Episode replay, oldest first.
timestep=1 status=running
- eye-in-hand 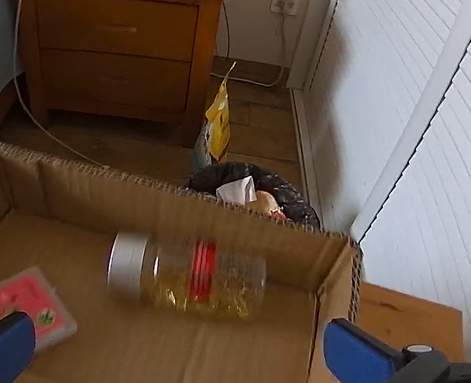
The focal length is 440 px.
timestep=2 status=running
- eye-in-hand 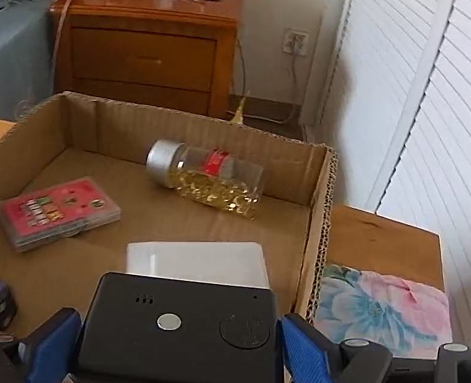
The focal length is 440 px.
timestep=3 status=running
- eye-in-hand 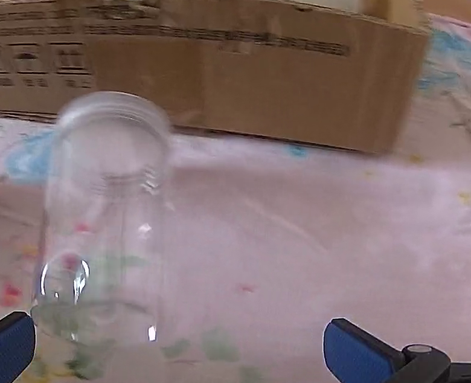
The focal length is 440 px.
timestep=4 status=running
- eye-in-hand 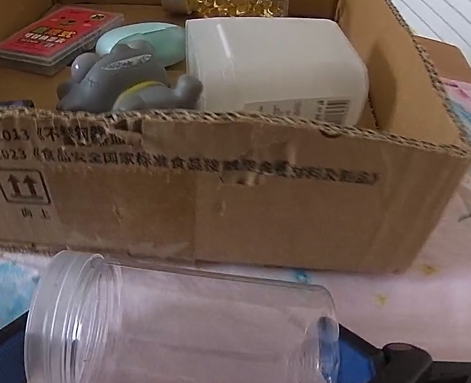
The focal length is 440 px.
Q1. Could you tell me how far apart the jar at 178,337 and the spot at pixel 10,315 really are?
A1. About 9.6 cm.

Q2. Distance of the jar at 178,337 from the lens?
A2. About 11.5 cm.

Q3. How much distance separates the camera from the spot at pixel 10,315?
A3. About 16.8 cm.

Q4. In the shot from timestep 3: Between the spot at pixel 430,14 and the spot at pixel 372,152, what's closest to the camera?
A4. The spot at pixel 372,152.

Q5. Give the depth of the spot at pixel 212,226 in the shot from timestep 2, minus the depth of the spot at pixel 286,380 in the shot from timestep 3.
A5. 20.7 cm.

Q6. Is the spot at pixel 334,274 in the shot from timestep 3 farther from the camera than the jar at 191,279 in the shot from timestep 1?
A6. Nope.

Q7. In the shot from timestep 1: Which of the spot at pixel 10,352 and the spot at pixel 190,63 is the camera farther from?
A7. The spot at pixel 190,63.

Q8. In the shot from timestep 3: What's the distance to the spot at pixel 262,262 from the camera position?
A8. About 18.9 cm.

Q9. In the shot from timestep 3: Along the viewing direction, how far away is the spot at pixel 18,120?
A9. About 23.9 cm.

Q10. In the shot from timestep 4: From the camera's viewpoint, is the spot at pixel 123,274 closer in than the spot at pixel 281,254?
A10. Yep.

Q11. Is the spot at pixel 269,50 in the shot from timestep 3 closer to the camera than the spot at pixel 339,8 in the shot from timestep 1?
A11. Yep.

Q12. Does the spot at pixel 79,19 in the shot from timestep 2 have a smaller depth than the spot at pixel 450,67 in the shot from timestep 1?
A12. Nope.

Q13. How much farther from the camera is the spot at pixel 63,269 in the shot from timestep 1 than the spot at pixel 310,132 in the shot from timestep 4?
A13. 15.2 cm.

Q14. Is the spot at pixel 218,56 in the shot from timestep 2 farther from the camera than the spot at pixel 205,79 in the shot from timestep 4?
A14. Yep.

